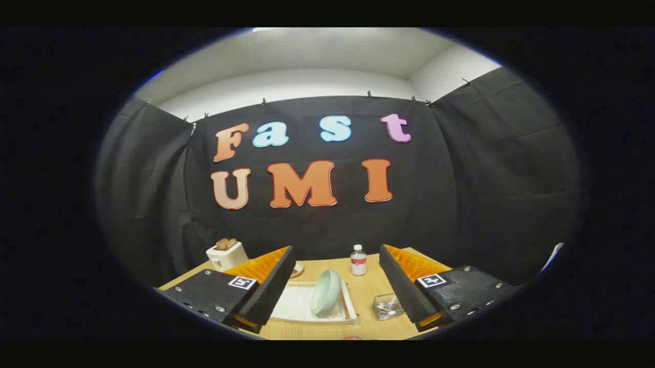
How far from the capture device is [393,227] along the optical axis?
858mm

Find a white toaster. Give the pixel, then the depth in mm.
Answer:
[226,255], 538 mm

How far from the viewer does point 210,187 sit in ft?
2.724

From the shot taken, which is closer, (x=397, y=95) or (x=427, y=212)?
(x=427, y=212)

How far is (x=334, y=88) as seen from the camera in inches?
41.43

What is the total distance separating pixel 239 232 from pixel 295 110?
2.845ft

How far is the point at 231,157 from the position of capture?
83.2cm

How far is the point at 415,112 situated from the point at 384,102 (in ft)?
0.715

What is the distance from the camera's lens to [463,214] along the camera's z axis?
2.547 ft

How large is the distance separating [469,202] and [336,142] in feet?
2.883

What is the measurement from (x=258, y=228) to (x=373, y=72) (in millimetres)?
1733

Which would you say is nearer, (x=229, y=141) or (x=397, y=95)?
(x=229, y=141)

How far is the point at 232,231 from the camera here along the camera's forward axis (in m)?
0.828

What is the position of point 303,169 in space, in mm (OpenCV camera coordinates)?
(-141, -122, 843)

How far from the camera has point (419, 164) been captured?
875mm

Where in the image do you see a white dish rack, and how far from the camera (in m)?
[300,306], 0.401 m

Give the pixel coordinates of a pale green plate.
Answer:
(325,291)

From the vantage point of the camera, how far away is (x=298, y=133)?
33.28 inches

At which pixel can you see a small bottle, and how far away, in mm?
(358, 260), 570 mm

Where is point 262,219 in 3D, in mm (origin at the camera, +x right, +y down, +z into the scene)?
(-370, 177, 834)

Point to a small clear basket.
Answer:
(387,306)
